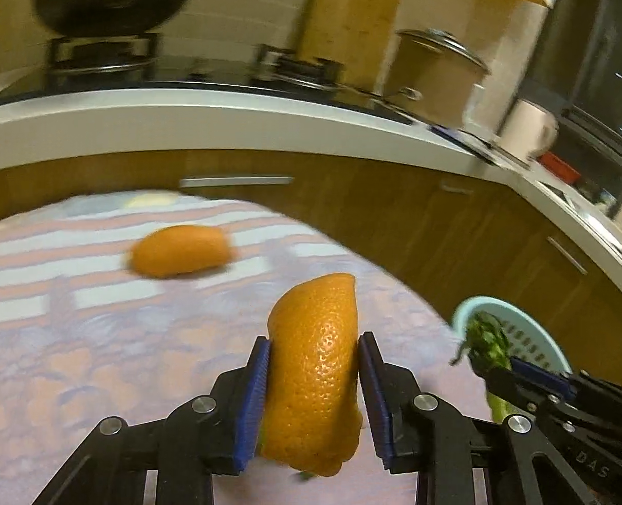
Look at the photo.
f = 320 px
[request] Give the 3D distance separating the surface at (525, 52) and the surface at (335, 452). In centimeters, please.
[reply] 162.2cm.
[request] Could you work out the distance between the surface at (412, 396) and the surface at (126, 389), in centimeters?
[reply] 17.3cm.
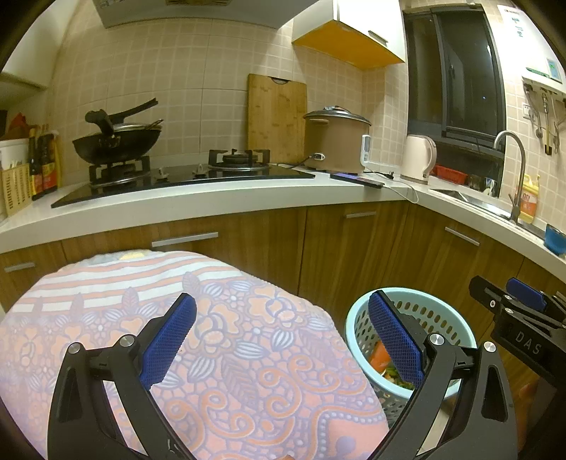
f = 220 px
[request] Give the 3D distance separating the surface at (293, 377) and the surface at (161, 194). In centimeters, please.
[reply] 37.9cm.
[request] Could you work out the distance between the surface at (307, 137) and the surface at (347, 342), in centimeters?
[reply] 71.8cm.
